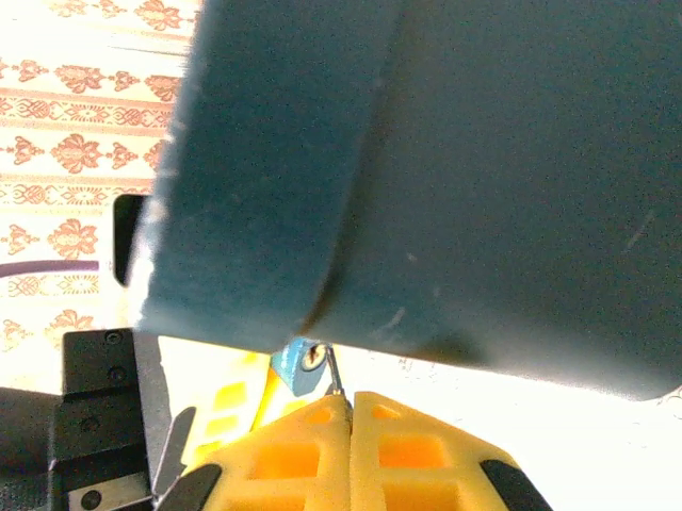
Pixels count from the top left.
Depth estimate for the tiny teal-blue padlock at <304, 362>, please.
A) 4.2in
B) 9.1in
A) 4.2in
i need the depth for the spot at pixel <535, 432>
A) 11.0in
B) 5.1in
B) 5.1in
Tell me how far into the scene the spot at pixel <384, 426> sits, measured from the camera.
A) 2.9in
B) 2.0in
A) 2.9in
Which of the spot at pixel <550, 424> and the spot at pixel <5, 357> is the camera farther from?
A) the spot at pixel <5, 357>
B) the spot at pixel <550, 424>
A) the spot at pixel <5, 357>
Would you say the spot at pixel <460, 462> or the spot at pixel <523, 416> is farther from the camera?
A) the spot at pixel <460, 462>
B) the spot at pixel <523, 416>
B) the spot at pixel <523, 416>
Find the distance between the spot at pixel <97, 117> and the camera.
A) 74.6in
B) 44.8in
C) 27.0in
C) 27.0in
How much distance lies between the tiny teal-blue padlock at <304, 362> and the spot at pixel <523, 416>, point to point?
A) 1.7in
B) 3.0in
B) 3.0in
